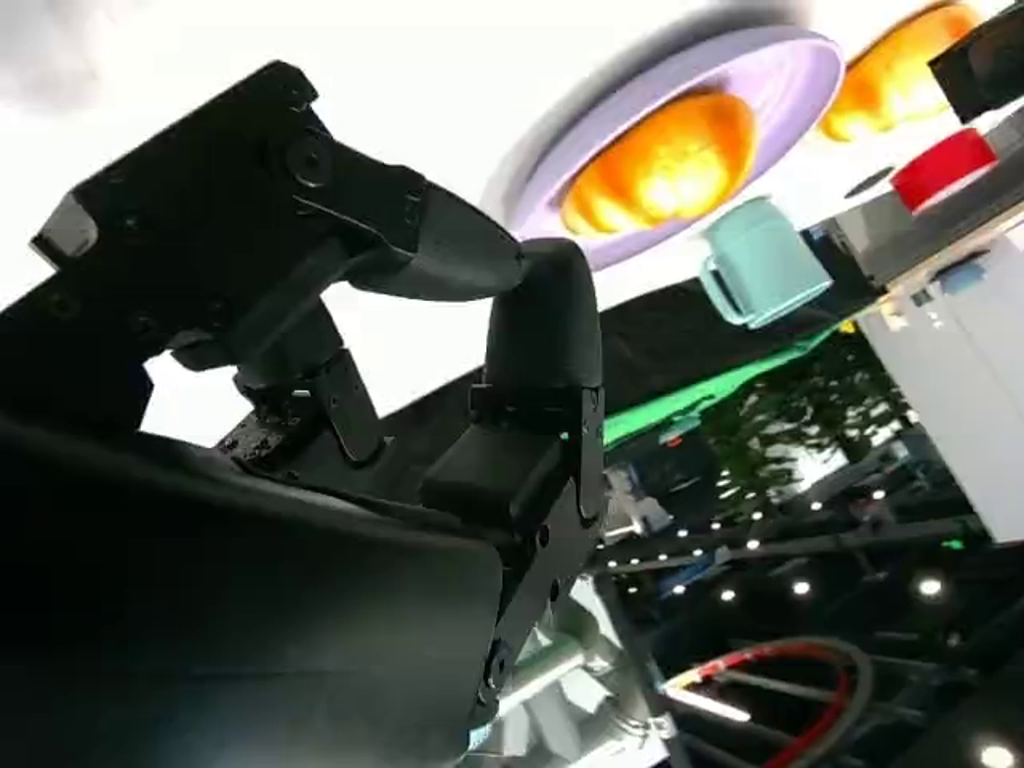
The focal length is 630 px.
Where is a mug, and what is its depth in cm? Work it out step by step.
Location: (770, 272)
Endpoints: (710, 296), (799, 236)
Apparent size = sqrt((799 - 710)**2 + (296 - 236)**2) = 107 px
True size ~ 9.2 cm
Distance from the camera = focal length * true size / apparent size = 630 * 9.2 / 107 = 54.2 cm
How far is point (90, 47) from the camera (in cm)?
17.0
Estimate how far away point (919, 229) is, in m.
1.93
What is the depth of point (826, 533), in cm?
492.2
